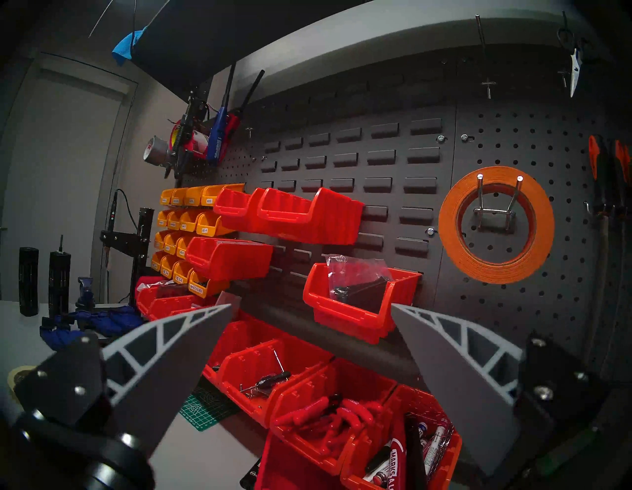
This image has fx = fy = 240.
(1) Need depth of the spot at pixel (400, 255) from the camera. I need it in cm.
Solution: 38.5
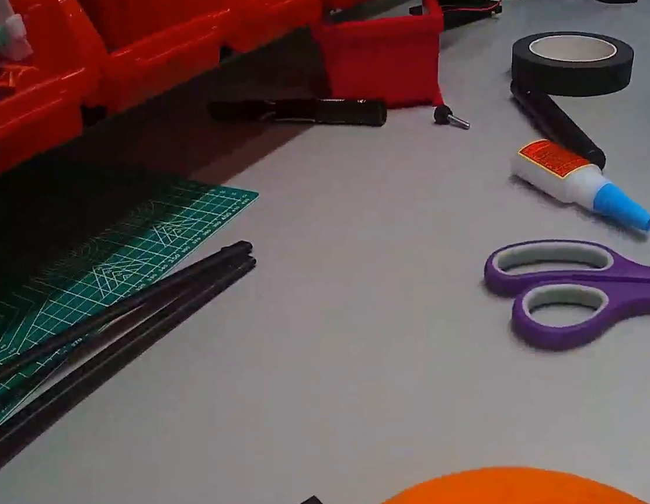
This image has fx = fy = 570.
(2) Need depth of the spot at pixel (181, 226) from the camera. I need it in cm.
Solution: 40.3
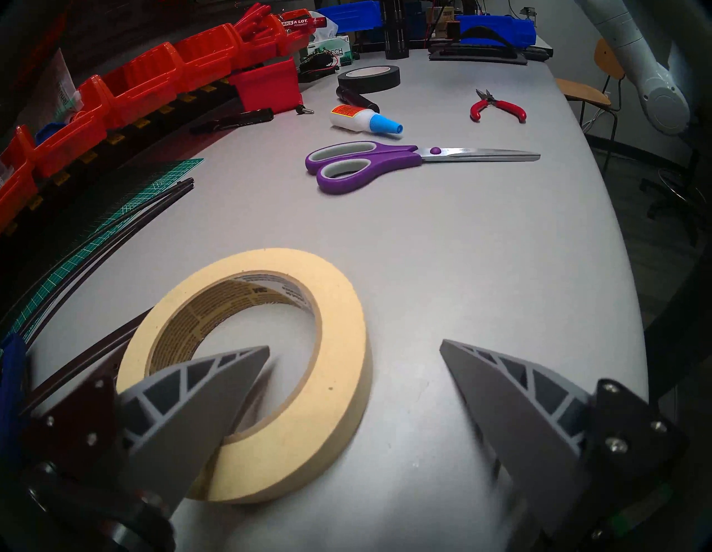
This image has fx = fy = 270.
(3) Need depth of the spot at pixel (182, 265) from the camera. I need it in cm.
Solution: 19.0
